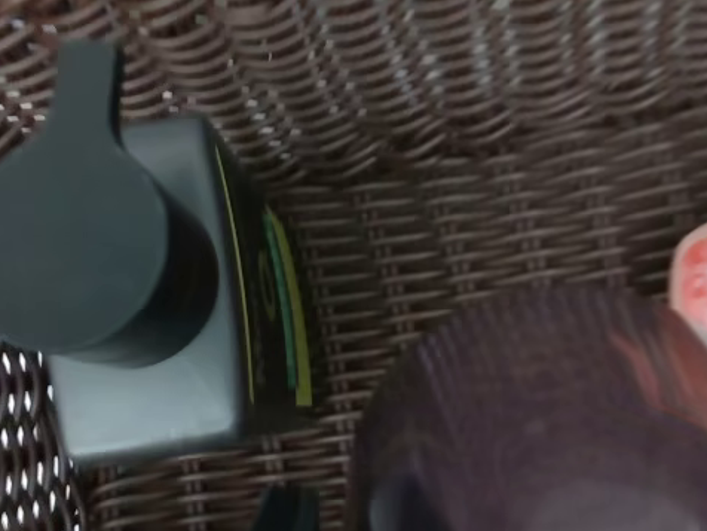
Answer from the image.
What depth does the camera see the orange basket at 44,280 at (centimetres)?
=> The camera can't see the orange basket from here.
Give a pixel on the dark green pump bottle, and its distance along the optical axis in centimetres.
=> 165,308, 13.6 centimetres
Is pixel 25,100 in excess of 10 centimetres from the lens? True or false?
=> true
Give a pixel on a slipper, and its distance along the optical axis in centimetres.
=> No slipper in view, so I can't say.
